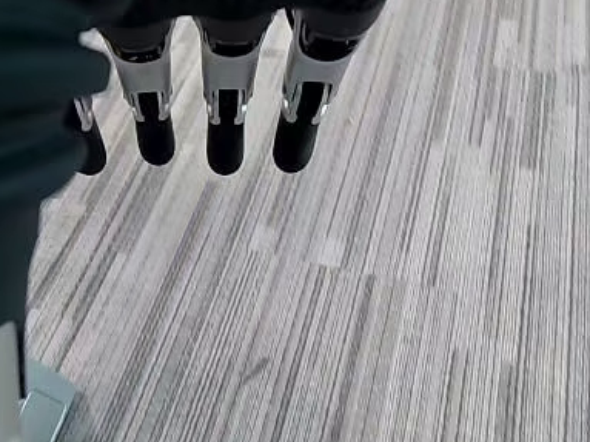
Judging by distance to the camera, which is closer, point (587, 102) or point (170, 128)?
point (170, 128)

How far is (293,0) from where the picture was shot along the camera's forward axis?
0.241 feet

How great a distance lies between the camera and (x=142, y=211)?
762mm

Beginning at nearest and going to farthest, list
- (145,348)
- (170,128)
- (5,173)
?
(5,173), (170,128), (145,348)

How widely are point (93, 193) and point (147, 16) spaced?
0.779 metres

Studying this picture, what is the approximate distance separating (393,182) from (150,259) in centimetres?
39.3

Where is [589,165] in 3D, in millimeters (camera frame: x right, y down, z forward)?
(418, -74, 827)

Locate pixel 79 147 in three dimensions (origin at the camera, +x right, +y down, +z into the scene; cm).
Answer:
(-2.9, -1.0, 6.3)

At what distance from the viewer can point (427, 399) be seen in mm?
616

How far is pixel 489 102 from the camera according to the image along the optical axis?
0.901m

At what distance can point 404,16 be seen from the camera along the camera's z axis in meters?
1.018

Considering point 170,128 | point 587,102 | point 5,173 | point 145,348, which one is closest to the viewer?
point 5,173

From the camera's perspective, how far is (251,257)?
28.39 inches

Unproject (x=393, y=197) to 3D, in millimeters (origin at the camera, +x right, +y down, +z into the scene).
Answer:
(143, -32, 792)

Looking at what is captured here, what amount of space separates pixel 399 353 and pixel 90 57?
0.641m

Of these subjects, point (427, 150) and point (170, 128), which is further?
point (427, 150)

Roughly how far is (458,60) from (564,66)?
162 millimetres

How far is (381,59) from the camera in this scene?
0.959 meters

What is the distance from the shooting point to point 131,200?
0.774m

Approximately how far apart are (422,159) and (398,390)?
0.376 metres

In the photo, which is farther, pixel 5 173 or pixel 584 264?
pixel 584 264

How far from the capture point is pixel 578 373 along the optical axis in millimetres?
643

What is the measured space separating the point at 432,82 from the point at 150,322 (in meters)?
0.628
